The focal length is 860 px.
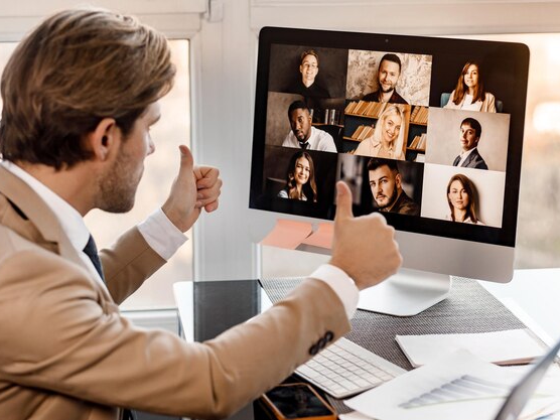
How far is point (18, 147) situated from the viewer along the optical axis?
1220mm

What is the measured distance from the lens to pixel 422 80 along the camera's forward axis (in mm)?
1547

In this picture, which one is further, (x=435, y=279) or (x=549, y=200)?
(x=549, y=200)

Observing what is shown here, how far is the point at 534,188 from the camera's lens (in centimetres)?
206

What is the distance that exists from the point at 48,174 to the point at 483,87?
0.76 m

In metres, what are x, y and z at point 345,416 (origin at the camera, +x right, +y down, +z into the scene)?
(0.10, 0.30, 1.25)

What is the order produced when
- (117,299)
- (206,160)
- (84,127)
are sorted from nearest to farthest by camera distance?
(84,127), (117,299), (206,160)

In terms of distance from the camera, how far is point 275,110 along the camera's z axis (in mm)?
1655

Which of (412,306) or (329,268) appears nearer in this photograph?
(329,268)

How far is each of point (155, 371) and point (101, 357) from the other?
0.23 ft

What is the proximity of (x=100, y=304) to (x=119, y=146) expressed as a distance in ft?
0.80

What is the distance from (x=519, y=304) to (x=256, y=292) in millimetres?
533

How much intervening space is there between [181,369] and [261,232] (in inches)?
25.3

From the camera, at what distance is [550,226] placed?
209cm

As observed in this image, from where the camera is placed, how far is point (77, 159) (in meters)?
1.24

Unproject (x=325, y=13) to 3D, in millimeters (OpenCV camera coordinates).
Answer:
(99, -426, 1874)

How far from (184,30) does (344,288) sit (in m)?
0.87

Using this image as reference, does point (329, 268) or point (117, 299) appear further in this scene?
point (117, 299)

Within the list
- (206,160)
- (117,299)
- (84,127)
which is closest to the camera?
(84,127)

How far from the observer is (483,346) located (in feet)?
4.85

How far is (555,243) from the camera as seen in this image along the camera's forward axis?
211 cm

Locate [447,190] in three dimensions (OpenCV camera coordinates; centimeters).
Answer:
(30, -3, 155)

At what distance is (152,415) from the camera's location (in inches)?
78.2
